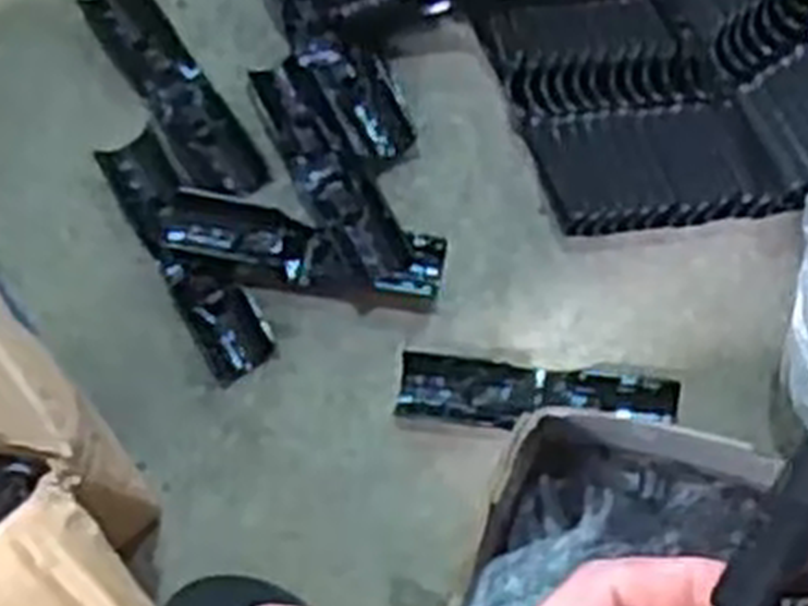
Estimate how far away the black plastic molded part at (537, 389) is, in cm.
63.0
